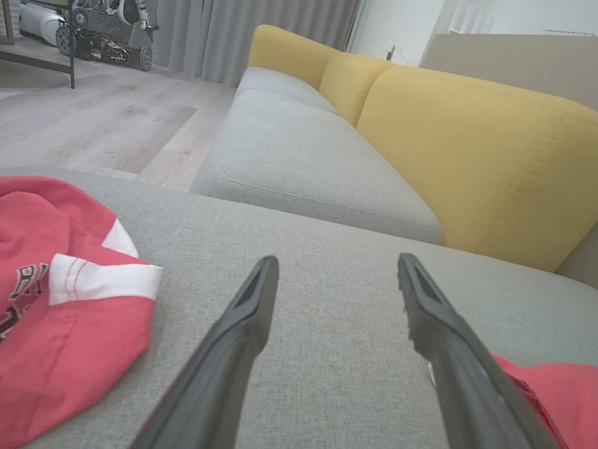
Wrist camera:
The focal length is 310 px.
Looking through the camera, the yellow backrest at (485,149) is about 0.669 m away.
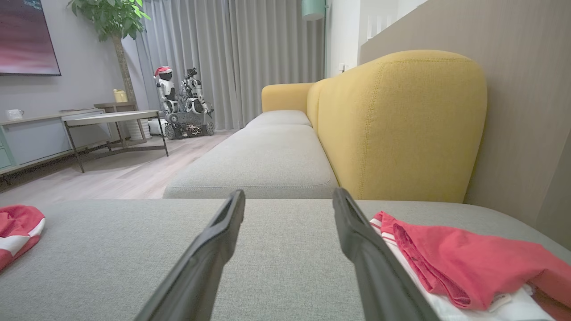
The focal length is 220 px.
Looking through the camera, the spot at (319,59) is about 3.384 m away.
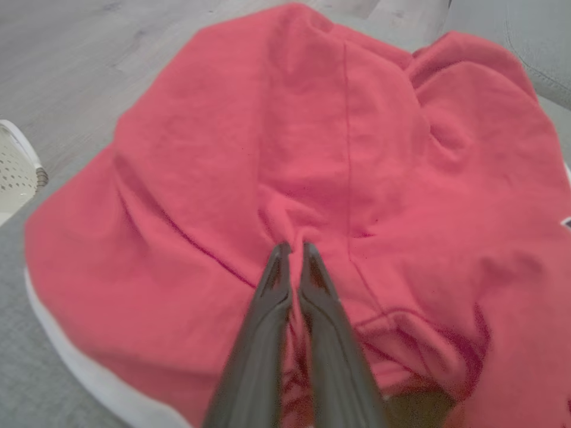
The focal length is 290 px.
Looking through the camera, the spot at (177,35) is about 0.837 m away.
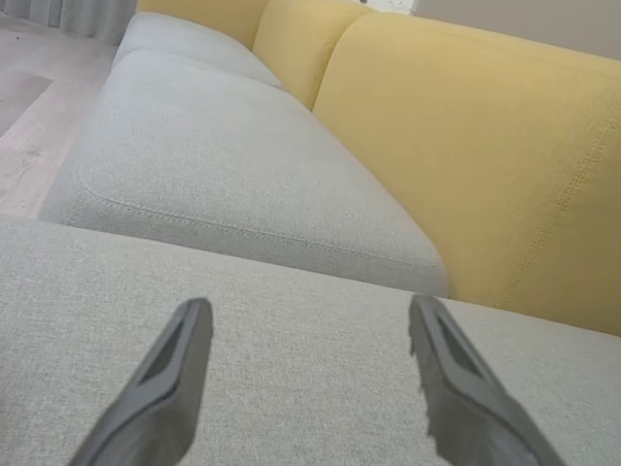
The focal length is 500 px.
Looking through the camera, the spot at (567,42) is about 1.143 m away.
